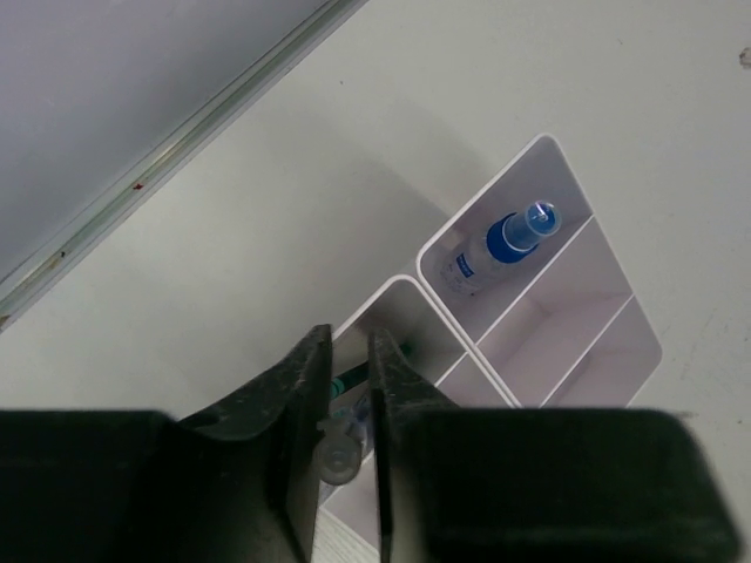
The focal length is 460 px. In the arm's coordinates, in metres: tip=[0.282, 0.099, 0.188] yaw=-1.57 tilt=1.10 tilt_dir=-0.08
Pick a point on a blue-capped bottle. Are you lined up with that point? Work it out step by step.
Blue-capped bottle: at (505, 239)
Spot straight below the gripper: (322, 363)
Offset right in the image ≈ 0.083 m
Offset up in the image ≈ 0.055 m
Image right, in the arm's axes = (cos(yaw), sin(yaw)) = (cos(-1.57), sin(-1.57)) = (0.001, -1.000)
Image up, in the arm's axes = (-sin(yaw), cos(yaw)) = (1.000, 0.001)
Move = offset right × image right + offset up × image up = 0.083 × (0.001, -1.000) + 0.055 × (1.000, 0.001) = (0.055, -0.083) m
New position = tip + move = (0.282, 0.099) + (0.055, -0.083) = (0.337, 0.016) m
Length of the move = √(0.055² + (-0.083)²) = 0.100 m
Lined up (within 0.02 m)? 0.100 ≥ 0.02, so no
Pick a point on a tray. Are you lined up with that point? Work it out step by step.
Tray: at (613, 343)
Spot straight below the gripper: (322, 363)
Offset right in the image ≈ 0.188 m
Offset up in the image ≈ 0.011 m
Image right, in the arm's axes = (cos(yaw), sin(yaw)) = (cos(-1.57), sin(-1.57)) = (0.001, -1.000)
Image up, in the arm's axes = (-sin(yaw), cos(yaw)) = (1.000, 0.001)
Move = offset right × image right + offset up × image up = 0.188 × (0.001, -1.000) + 0.011 × (1.000, 0.001) = (0.011, -0.188) m
New position = tip + move = (0.282, 0.099) + (0.011, -0.188) = (0.293, -0.089) m
Length of the move = √(0.011² + (-0.188)²) = 0.188 m
Lined up (within 0.02 m)? 0.188 ≥ 0.02, so no
